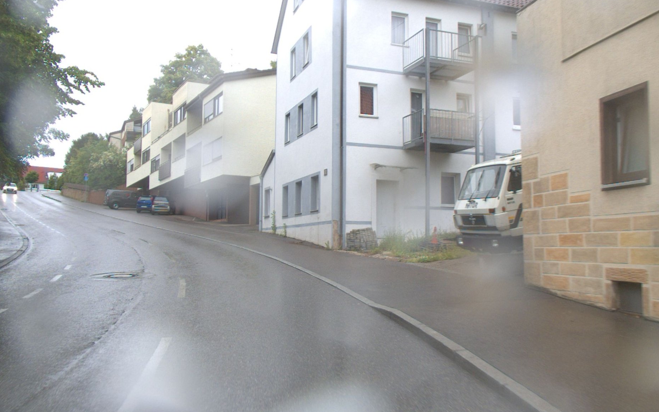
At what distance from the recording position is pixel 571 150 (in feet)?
28.9

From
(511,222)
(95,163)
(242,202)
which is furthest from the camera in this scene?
(95,163)

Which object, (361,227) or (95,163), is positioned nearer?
(361,227)

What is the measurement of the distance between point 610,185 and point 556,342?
9.27ft

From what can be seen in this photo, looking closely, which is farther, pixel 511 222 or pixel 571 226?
pixel 511 222

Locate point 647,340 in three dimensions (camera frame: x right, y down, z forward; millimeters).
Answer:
(3580, 1442, 6429)

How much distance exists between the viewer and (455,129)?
19087 mm

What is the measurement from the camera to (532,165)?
32.0 ft

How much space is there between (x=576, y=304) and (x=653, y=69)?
3356 mm

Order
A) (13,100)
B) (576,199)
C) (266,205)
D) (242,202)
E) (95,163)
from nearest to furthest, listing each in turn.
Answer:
(576,199) < (13,100) < (266,205) < (242,202) < (95,163)

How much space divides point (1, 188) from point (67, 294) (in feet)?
38.2

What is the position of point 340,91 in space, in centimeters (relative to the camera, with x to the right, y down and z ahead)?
(38, -370, 1951)

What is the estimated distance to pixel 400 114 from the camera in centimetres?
2024

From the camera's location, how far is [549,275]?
365 inches

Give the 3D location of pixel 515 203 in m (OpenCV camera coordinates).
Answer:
(3.97, -0.05, 12.23)

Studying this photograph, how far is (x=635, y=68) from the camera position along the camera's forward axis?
24.7ft

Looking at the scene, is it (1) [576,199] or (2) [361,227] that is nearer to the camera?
(1) [576,199]

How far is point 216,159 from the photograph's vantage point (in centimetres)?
3595

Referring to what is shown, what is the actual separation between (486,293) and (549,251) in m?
1.28

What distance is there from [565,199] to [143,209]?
45461 millimetres

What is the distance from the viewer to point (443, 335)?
6703mm

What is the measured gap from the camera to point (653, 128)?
23.5 ft

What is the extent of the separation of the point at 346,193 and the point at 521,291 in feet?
32.4
